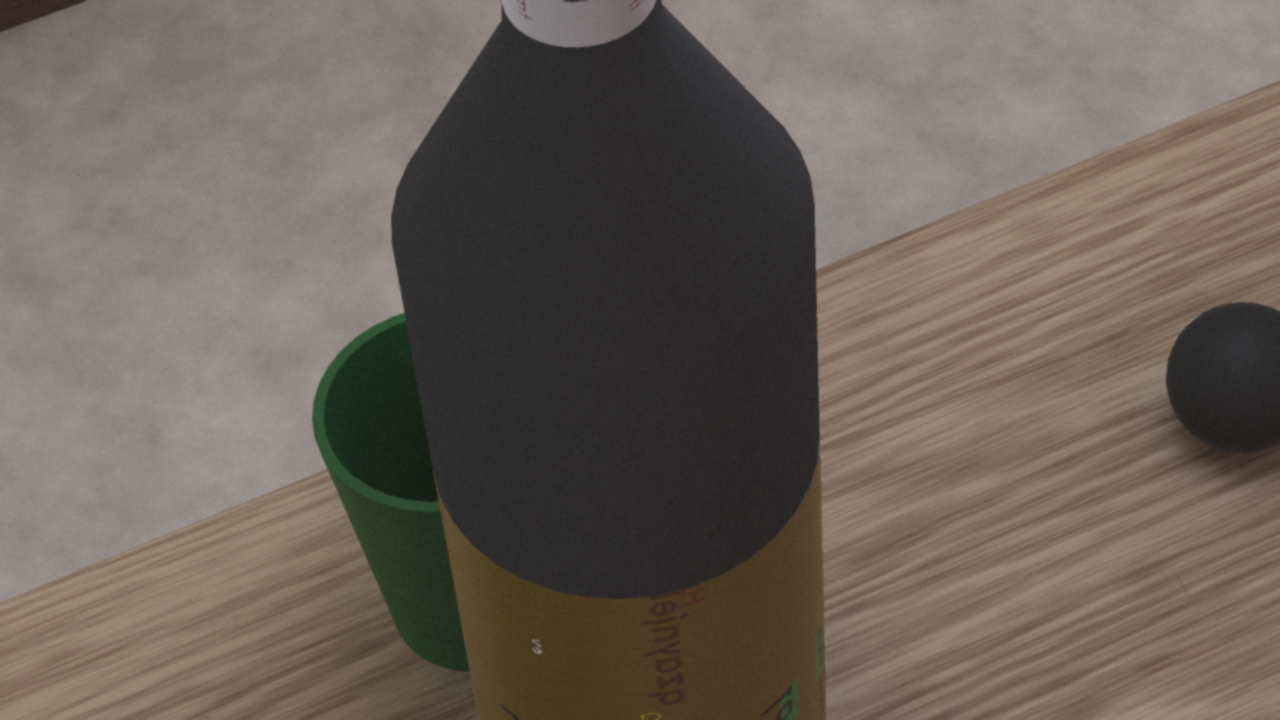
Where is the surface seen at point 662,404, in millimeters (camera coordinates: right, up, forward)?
(5, -9, 618)

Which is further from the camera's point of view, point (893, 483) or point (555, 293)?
point (893, 483)

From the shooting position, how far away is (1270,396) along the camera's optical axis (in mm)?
845

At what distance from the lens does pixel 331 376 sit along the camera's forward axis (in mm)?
799

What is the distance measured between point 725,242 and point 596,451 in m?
0.05

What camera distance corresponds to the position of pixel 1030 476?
874 mm

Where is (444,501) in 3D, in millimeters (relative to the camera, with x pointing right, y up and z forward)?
(-44, -32, 685)

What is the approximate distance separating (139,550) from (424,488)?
8.9 cm

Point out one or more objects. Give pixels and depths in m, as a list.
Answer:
- ball (1229, 377): 0.845 m

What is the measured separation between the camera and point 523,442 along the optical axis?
63.1 cm

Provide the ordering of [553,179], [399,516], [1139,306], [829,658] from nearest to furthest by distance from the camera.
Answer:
[553,179] < [399,516] < [829,658] < [1139,306]

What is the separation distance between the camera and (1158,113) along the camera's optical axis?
2.22 metres

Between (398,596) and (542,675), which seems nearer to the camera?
(542,675)

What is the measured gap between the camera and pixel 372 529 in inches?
31.09

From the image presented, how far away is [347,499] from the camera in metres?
0.79

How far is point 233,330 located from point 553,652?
1480 millimetres

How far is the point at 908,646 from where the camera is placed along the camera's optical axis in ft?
2.76

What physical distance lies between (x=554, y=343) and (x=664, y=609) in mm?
91
